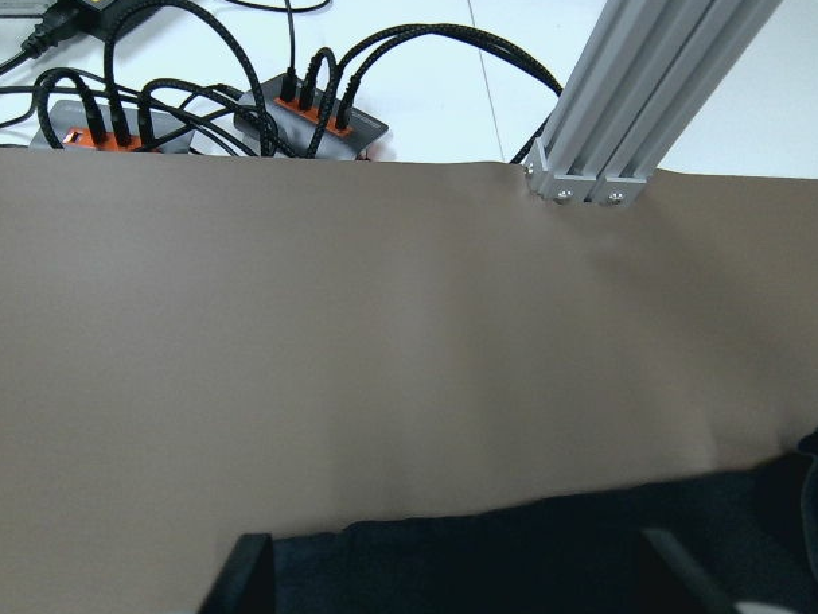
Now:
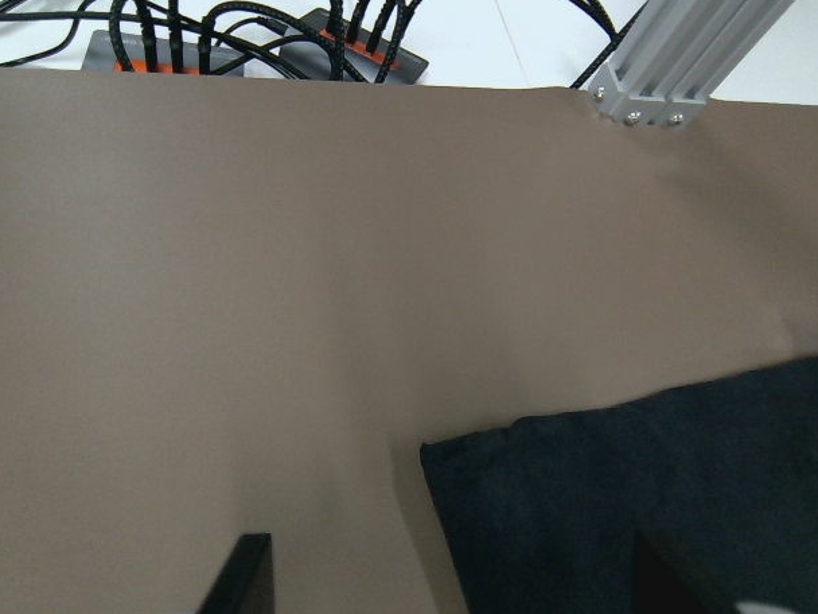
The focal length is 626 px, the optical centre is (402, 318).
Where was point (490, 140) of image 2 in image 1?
[402, 216]
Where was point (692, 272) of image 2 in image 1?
[604, 365]
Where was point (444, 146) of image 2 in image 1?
[350, 221]
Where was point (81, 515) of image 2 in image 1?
out of view
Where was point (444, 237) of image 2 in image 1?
[325, 316]
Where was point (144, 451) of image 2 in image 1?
out of view
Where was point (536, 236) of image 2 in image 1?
[428, 318]
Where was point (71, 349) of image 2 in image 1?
out of view
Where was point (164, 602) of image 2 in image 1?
out of view
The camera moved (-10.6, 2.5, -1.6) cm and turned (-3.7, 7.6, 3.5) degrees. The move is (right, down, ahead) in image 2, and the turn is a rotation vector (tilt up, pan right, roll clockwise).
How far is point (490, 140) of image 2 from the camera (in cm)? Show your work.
In image 1: (402, 216)
Lens distortion: small
With the camera's turn undone = (402, 216) rotated by (3.7, -7.6, -3.5) degrees = (310, 176)
Shift in x = 310 - 490 = -180 px
Pixels from centre = 310 - 402 = -92 px
Depth = (focal length · move right - pixels from centre · move ahead) / shift = (626 · (-10.6) - (-92) · (-1.6)) / (-180) = (-6635.6 - 147.2) / (-180) = -6782.8 / (-180) = 37.7 cm
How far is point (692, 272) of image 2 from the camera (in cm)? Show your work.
In image 1: (604, 365)
Lens distortion: small
With the camera's turn undone = (604, 365) rotated by (3.7, -7.6, -3.5) degrees = (516, 314)
Shift in x = 516 - 692 = -176 px
Pixels from centre = 516 - 402 = 114 px
Depth = (focal length · move right - pixels from centre · move ahead) / shift = (626 · (-10.6) - 114 · (-1.6)) / (-176) = (-6635.6 - (-182.4)) / (-176) = -6453.2 / (-176) = 36.7 cm
